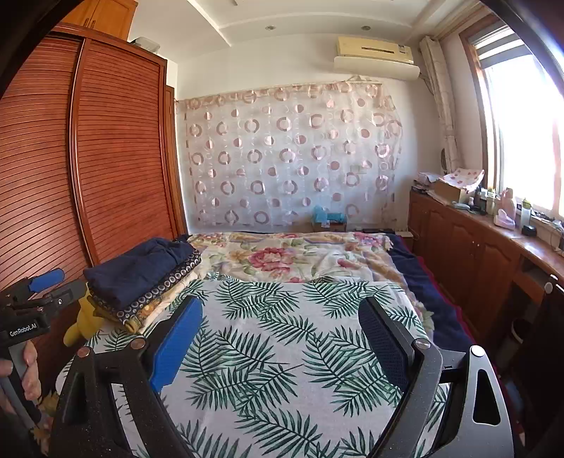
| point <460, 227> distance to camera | 1160 millimeters |
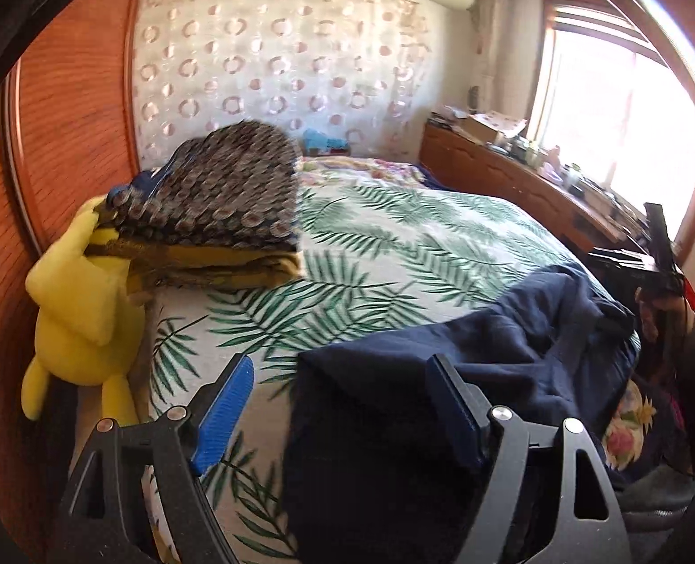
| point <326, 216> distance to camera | 359 millimeters |
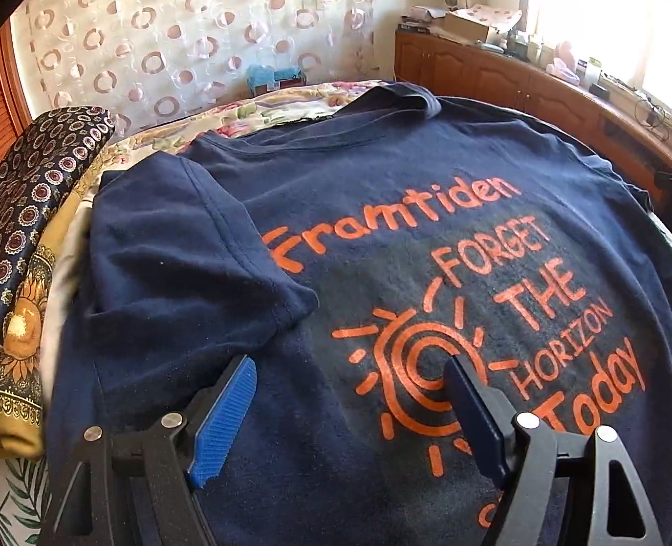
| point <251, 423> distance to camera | 100 millimeters |
